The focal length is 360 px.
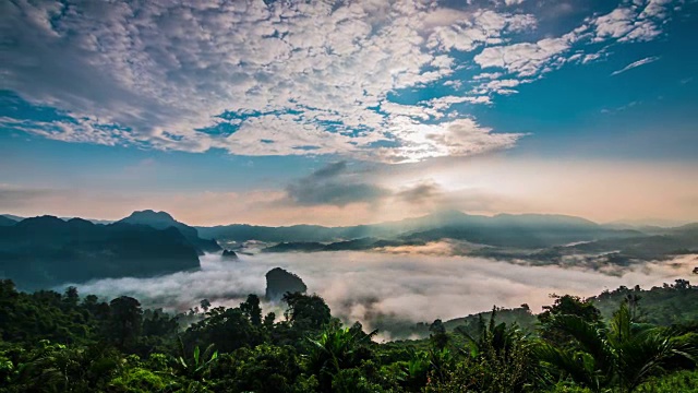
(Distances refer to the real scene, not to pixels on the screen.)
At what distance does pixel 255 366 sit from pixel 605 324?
10.7 m

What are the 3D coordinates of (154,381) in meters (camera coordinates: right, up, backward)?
(-7.97, -7.57, -14.82)

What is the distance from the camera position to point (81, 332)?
5184 centimetres

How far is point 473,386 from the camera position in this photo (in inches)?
197

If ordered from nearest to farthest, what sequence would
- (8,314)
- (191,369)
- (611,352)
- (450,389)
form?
(450,389), (611,352), (191,369), (8,314)

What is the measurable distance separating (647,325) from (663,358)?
91 centimetres

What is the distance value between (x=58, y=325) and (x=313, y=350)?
55774mm

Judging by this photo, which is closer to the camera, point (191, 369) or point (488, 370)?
point (488, 370)

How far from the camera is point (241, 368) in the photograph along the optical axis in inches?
521

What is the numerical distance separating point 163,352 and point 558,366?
46.8 m

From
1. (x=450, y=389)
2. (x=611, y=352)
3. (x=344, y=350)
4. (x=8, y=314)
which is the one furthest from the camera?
(x=8, y=314)

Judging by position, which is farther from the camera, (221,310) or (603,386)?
(221,310)

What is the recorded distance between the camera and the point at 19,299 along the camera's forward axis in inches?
2042

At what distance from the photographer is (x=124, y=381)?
13.8m

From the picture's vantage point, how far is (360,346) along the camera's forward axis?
42.7 ft

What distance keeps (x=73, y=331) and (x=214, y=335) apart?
2442cm

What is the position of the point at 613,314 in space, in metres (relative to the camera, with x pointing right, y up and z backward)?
(3.41, -1.53, -4.67)

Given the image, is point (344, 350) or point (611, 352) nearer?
point (611, 352)

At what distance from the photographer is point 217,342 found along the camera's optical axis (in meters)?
43.2

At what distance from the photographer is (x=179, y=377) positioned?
15312 millimetres

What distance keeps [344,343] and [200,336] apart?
133ft

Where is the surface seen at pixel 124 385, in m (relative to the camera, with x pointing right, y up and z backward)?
(-8.37, -7.06, -13.51)

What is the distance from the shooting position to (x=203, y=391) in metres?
12.9
